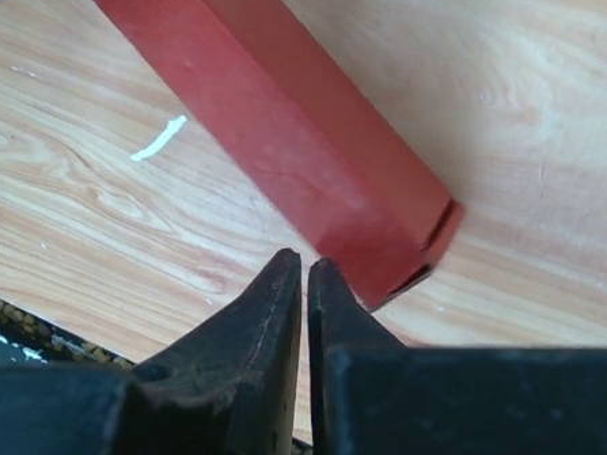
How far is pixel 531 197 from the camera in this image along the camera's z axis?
223 millimetres

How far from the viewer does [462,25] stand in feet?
0.710

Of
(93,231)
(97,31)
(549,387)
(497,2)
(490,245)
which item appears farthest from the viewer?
(93,231)

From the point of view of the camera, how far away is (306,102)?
0.543 ft

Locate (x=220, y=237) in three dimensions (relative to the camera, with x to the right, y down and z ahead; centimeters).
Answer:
(-3.7, 0.4, 26.5)

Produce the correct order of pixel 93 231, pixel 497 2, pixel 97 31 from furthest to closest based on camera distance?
1. pixel 93 231
2. pixel 97 31
3. pixel 497 2

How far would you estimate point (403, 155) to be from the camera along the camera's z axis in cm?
21.1

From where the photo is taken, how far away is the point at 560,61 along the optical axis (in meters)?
0.209

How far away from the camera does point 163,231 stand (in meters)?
0.274

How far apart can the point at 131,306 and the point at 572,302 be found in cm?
19.9

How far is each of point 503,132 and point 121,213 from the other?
175 millimetres

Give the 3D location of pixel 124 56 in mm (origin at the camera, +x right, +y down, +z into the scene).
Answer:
(-80, -77, 261)

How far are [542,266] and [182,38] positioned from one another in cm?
15.9

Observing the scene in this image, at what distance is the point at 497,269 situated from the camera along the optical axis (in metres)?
0.232

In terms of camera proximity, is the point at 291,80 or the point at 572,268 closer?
the point at 291,80

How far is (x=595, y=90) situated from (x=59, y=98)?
233 mm

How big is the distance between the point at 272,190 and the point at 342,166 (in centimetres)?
2.1

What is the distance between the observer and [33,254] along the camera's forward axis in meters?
0.298

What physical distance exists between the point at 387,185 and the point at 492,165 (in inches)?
2.98

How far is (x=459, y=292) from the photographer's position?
23.9cm

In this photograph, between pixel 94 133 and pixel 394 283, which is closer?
pixel 394 283

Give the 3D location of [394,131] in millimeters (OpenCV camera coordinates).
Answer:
(36, -38, 227)

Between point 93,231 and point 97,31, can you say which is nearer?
point 97,31
